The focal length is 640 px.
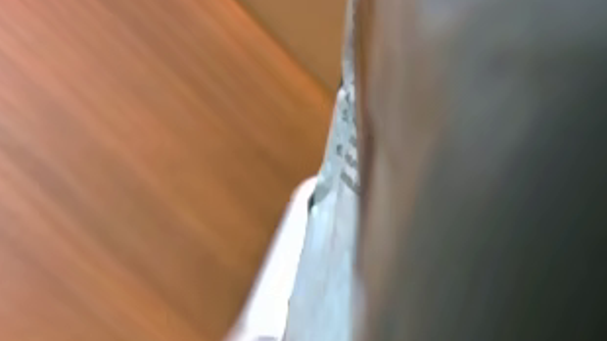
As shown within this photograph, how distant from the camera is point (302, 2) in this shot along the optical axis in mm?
534

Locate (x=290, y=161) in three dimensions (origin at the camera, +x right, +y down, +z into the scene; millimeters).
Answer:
(-8, -6, 525)

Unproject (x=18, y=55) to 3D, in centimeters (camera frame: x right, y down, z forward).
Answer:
(-19.1, -7.6, 48.4)

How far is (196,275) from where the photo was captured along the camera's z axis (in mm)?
452

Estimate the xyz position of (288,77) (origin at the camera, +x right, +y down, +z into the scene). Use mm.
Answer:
(-9, -78, 564)

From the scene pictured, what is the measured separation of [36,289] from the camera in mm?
413

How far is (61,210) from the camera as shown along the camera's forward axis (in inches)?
17.38

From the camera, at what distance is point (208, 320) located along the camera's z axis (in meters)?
0.439

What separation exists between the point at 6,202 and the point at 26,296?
0.207ft

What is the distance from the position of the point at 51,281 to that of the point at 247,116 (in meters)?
0.194

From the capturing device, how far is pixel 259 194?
49.9cm

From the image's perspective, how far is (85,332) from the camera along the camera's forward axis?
41.0cm

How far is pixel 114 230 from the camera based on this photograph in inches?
17.63

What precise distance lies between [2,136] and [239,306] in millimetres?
188

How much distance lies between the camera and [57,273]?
42.2 centimetres

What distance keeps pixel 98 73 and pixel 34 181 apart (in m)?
0.098
